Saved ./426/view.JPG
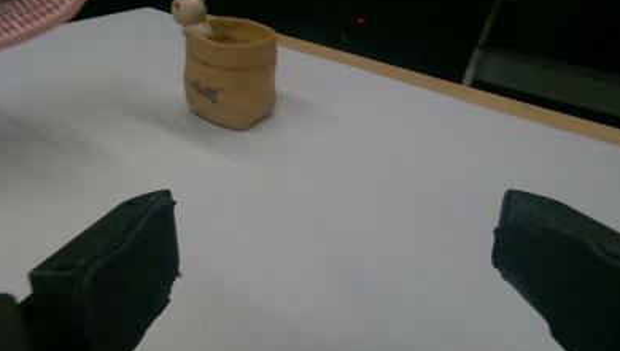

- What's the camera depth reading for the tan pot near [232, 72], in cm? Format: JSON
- {"answer_cm": 27.6}
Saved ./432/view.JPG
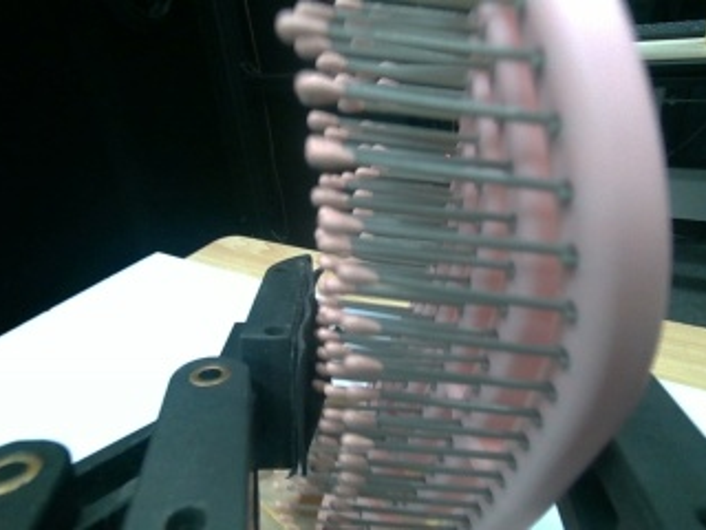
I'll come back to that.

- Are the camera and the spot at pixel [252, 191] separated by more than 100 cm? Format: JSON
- {"answer": true}
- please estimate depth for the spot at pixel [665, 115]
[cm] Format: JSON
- {"answer_cm": 128.9}
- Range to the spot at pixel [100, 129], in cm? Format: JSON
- {"answer_cm": 112.7}
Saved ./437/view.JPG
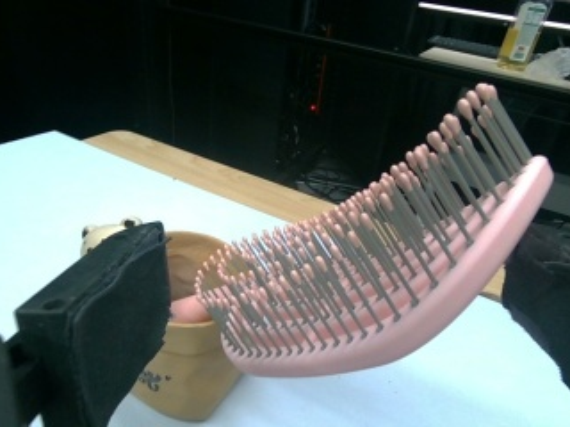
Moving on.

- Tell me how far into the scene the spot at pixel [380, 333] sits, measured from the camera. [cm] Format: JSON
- {"answer_cm": 7.7}
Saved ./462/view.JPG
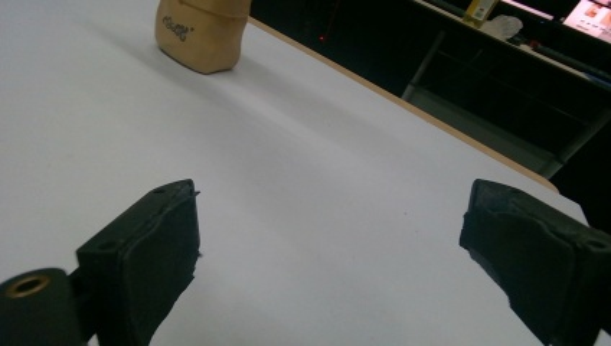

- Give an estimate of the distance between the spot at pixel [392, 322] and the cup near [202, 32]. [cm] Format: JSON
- {"answer_cm": 27.4}
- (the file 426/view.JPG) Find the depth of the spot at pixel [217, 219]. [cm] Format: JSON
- {"answer_cm": 22.4}
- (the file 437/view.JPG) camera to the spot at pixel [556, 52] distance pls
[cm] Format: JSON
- {"answer_cm": 91.7}
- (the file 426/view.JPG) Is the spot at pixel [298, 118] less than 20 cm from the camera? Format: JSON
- {"answer": false}
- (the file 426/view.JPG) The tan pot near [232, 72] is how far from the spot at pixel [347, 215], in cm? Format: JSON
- {"answer_cm": 14.6}
